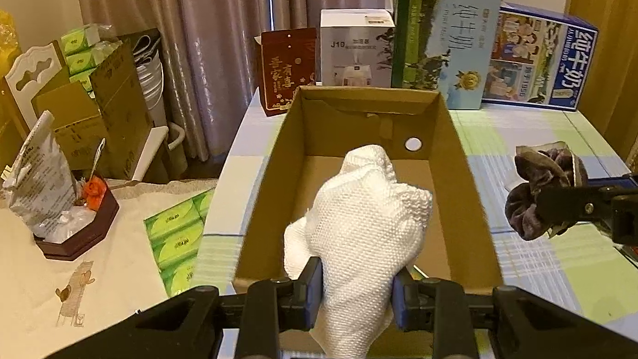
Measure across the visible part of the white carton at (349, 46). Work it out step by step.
Real size ≈ 13.2 cm
Edge pixels: (320, 46), (392, 48)
Size in pixels = sqrt((392 - 320)^2 + (48 - 46)^2) = 72 px
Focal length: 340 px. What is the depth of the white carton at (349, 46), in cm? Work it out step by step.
Depth = focal length * real size / size in pixels = 340 * 13.2 / 72 = 62.3 cm
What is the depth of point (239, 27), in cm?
141.9
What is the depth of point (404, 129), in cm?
53.2
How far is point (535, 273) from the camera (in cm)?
40.2
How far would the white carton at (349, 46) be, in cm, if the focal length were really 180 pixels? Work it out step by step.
Depth = focal length * real size / size in pixels = 180 * 13.2 / 72 = 33.0 cm
